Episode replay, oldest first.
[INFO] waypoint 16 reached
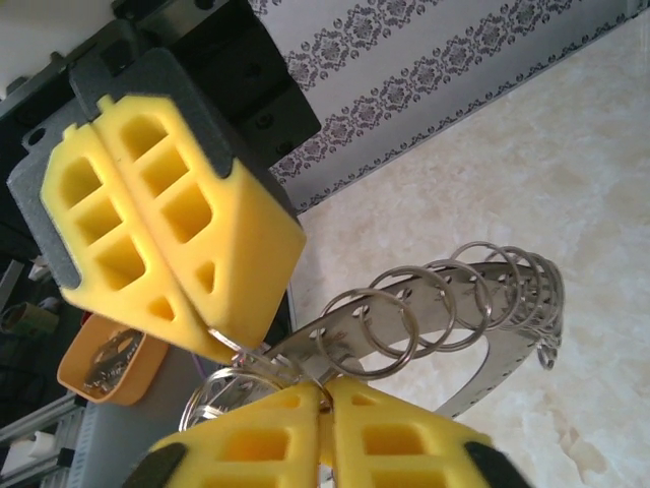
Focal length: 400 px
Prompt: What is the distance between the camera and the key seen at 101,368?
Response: That's 816 millimetres.

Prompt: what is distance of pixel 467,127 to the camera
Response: Approximately 678 millimetres.

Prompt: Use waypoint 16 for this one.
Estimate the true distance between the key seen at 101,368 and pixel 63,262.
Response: Just about 862 millimetres.

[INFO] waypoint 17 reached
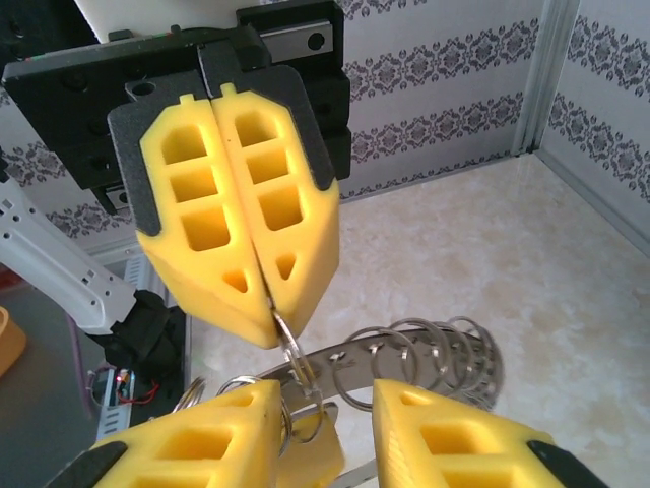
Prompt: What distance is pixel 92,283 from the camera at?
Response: Its depth is about 453 millimetres.

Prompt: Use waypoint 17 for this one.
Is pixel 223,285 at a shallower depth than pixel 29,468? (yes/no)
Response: yes

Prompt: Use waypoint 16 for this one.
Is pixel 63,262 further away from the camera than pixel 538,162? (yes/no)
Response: no

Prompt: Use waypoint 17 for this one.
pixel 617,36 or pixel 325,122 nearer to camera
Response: Pixel 325,122.

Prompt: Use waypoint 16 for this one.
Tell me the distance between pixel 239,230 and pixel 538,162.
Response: I get 588 millimetres.

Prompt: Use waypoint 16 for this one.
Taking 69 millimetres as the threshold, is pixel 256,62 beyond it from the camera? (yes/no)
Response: yes

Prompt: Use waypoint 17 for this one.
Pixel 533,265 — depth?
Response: Roughly 619 millimetres.

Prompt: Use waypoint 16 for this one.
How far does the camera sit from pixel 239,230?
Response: Maybe 86 millimetres.

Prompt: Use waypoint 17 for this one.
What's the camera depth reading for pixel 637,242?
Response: It's about 625 millimetres away.

